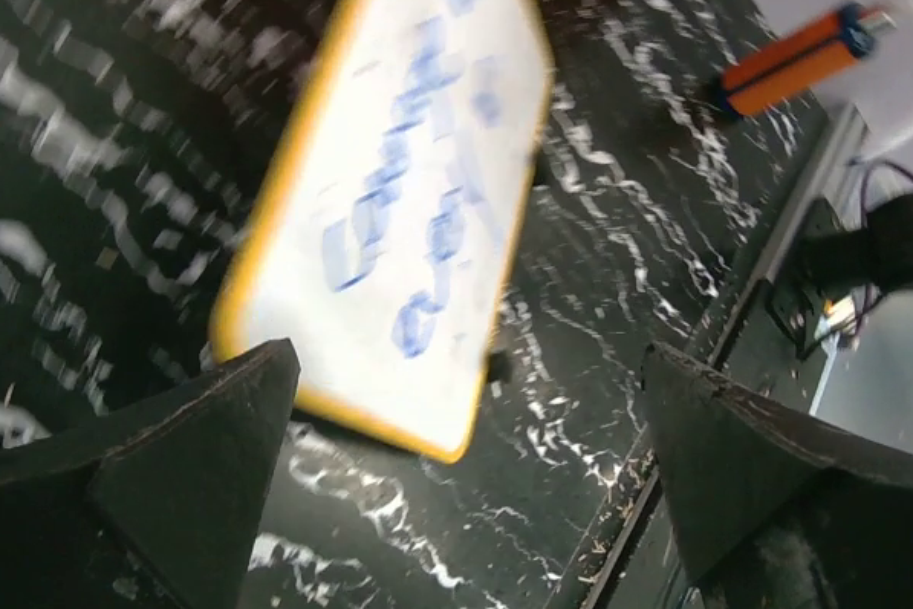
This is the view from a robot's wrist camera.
**Estimate how far the whiteboard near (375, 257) sits to the left or right of the gripper tips.
A) right 0.041 meters
B) left 0.041 meters**
B)

**How far forward, along the gripper's axis, is the whiteboard from the tips of the jaws?
A) 0.205 meters
B) 0.019 meters
C) 0.042 meters
D) 0.093 meters**
D)

